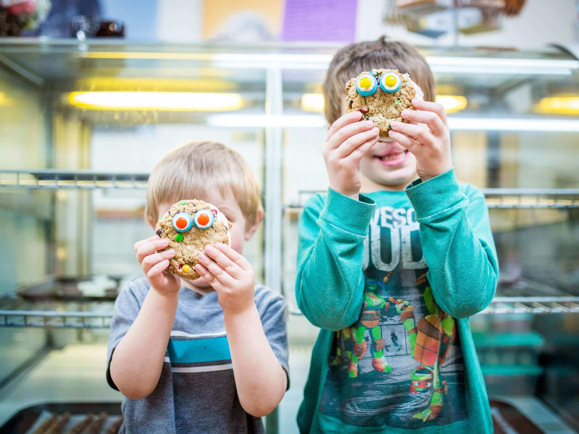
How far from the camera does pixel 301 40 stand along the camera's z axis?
1429 mm

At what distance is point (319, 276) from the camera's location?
75 centimetres

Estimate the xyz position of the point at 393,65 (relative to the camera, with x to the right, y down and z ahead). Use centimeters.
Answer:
(22, -32, 87)

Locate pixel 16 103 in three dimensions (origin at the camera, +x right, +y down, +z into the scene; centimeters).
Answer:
(-90, -38, 140)

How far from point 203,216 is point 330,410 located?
0.49 metres

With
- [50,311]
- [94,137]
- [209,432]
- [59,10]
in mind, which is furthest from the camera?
[59,10]

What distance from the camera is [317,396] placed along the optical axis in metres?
0.92

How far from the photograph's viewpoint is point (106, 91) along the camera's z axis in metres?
1.35

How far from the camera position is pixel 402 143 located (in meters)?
0.68

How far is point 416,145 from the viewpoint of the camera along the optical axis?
69 cm

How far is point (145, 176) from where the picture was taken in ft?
4.23

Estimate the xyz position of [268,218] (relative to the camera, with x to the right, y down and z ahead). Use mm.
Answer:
(-60, 3, 1192)

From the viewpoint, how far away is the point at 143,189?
1.39 m

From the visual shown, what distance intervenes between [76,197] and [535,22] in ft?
7.40

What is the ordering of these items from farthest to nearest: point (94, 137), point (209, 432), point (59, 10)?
point (59, 10), point (94, 137), point (209, 432)

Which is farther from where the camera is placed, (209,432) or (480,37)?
(480,37)

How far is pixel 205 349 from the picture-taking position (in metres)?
0.84

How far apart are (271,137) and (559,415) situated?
1375 mm

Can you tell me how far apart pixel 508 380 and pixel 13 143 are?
1.94 metres

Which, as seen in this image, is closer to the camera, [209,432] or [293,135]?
[209,432]

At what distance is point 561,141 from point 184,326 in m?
1.29

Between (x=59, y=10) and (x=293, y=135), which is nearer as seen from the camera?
(x=293, y=135)

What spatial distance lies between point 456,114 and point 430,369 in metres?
0.88
